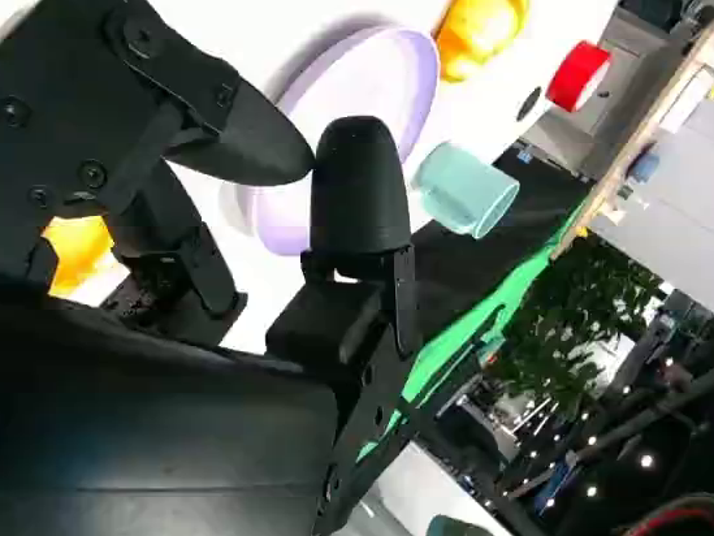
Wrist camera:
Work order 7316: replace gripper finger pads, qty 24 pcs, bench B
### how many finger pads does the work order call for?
The work order calls for 24 pcs.

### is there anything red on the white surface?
Yes, there's a round red object near the edge of it.

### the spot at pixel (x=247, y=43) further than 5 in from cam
yes

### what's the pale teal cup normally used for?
It's normally used for holding drinks.

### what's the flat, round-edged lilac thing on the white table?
a plate

